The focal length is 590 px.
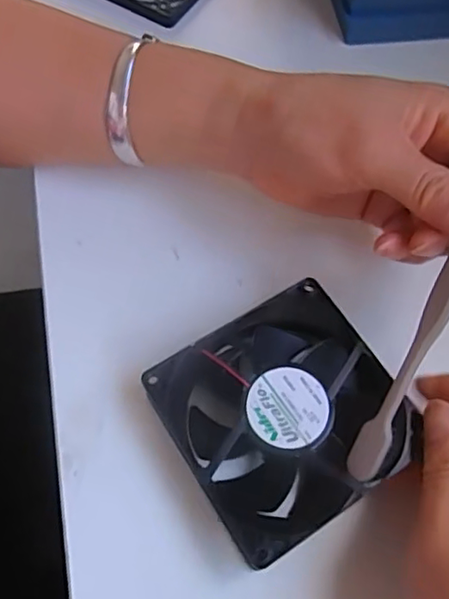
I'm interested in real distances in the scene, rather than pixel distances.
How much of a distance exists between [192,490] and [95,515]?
0.139 feet

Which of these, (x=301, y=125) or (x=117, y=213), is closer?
(x=301, y=125)

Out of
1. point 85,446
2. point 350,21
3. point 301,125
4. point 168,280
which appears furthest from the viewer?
point 350,21

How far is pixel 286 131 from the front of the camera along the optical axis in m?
0.241

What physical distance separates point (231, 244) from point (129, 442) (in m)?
0.113

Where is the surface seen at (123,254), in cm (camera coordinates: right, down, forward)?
(-5.2, -2.3, 30.7)

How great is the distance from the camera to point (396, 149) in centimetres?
22.7

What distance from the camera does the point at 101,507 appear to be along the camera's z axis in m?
0.254

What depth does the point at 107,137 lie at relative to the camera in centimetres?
29.9

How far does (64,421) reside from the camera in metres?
0.268

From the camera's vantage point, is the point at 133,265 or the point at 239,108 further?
the point at 133,265

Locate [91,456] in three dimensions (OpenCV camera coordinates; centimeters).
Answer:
(-5.8, 6.9, 26.2)

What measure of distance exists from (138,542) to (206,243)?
14.7 cm

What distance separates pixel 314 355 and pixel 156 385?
0.240 feet

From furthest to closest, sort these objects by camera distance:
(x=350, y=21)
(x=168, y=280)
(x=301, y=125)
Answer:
(x=350, y=21) → (x=168, y=280) → (x=301, y=125)

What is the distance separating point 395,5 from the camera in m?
0.361

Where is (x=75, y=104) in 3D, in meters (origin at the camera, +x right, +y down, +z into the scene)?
(-0.072, -0.094, 0.289)

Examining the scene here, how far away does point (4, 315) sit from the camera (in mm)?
541

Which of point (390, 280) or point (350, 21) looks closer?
point (390, 280)

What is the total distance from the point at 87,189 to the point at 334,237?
135 millimetres

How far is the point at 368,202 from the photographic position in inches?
11.27

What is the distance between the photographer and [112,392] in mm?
273
